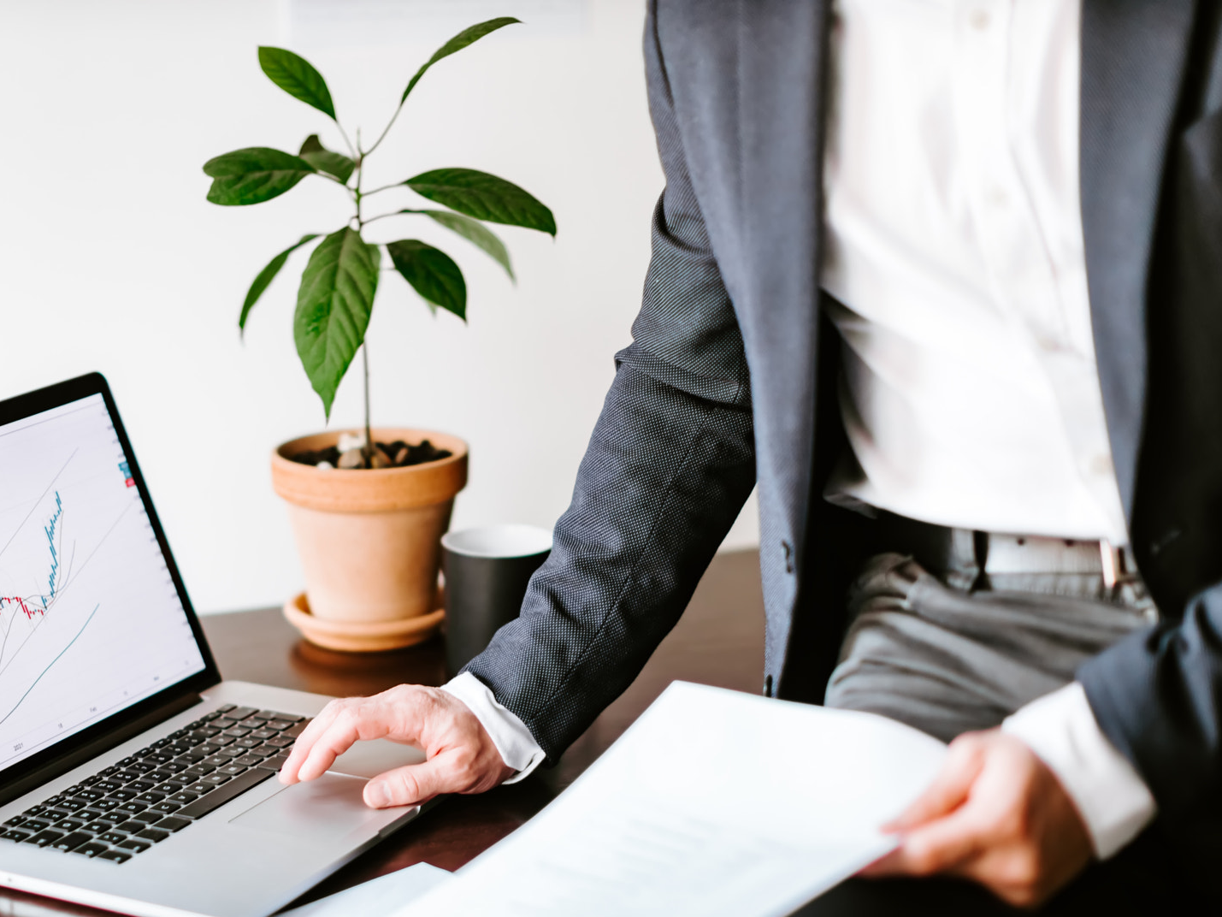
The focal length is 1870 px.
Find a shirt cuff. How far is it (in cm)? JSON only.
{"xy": [1087, 767], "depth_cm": 90.4}
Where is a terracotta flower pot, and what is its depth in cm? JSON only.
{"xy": [370, 533], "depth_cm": 137.7}
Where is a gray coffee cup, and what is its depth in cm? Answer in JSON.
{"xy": [486, 583], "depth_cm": 130.5}
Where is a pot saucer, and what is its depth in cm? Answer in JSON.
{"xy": [360, 629], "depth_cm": 140.6}
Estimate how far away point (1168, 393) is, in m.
0.97
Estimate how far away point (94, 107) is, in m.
1.50
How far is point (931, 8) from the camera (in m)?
1.02
